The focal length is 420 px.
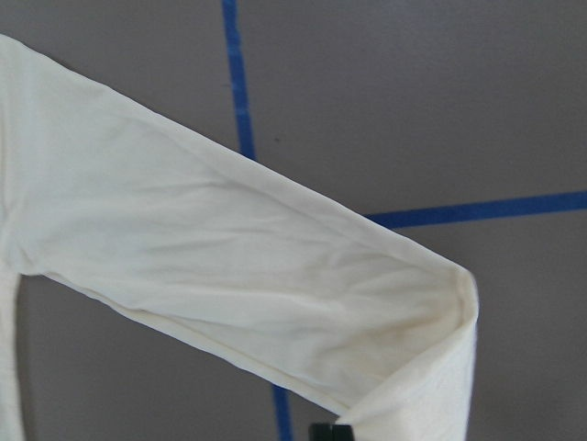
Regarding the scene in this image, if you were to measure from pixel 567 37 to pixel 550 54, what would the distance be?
0.038 feet

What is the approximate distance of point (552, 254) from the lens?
0.770 feet

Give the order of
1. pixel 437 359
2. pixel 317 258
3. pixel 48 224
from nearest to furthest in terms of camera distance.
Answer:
pixel 437 359 < pixel 317 258 < pixel 48 224

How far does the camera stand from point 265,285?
0.897ft

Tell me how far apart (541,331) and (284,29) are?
23.3 centimetres

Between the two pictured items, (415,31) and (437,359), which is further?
(415,31)

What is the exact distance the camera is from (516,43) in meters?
0.23

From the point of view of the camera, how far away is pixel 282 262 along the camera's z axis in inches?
10.71

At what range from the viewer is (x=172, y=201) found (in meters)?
0.29

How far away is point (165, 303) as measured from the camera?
0.964ft

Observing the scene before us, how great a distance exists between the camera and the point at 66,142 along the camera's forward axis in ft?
1.00

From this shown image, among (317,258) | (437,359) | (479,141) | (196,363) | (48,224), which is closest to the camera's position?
(437,359)

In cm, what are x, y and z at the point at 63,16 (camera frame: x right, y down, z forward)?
(-16.4, -14.4, 29.9)

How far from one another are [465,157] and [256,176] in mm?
125

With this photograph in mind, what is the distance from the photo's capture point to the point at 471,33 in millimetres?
238

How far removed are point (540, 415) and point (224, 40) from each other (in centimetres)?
29.5

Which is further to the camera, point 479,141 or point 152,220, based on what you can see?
point 152,220

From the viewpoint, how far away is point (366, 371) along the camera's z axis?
259 millimetres

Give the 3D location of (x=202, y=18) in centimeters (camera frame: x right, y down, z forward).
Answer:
(-6.0, -13.0, 27.5)

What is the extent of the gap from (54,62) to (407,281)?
0.29m

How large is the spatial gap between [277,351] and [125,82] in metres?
0.21

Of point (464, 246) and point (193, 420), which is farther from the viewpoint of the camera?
point (193, 420)

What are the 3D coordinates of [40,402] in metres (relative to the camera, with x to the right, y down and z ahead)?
(-0.195, 0.141, 0.325)
